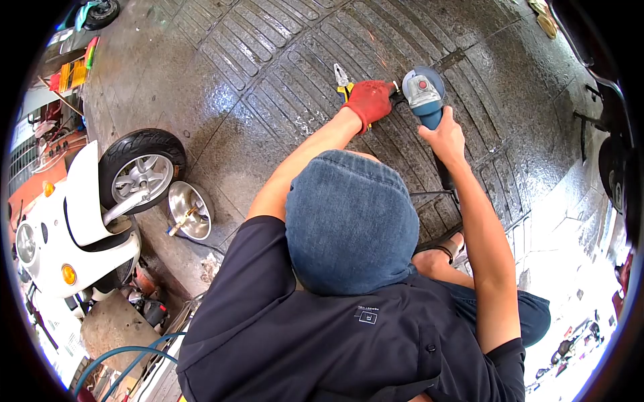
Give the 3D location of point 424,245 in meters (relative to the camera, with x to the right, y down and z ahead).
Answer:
(0.327, 0.150, 0.614)

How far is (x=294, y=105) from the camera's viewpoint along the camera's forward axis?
52.4 centimetres

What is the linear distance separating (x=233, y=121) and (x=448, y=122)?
1.952 feet

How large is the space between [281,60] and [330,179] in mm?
502

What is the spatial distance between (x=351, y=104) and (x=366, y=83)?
0.068m

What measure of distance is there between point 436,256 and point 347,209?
51.6 centimetres

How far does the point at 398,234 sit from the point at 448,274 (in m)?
0.446

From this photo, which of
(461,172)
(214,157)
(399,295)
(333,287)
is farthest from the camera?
(214,157)

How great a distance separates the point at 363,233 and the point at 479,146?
21.55 inches

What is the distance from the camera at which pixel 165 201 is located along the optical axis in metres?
0.793

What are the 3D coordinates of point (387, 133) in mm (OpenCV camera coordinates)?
(164, -176, 508)

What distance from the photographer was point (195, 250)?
892mm

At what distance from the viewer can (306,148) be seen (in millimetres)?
334

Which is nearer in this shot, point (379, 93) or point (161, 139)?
point (379, 93)

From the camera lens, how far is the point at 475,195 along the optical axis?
28.5 centimetres

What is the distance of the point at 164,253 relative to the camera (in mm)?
916

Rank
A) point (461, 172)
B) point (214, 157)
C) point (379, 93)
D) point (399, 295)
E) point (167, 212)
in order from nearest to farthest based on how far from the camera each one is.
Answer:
point (399, 295), point (461, 172), point (379, 93), point (214, 157), point (167, 212)

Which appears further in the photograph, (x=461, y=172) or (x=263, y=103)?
(x=263, y=103)

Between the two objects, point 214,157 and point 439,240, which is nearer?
point 439,240

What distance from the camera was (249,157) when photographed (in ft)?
2.024

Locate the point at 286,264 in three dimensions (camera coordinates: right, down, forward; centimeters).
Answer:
(-4.5, 7.6, 23.5)

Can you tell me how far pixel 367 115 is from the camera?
1.202 feet

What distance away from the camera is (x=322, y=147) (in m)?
0.333
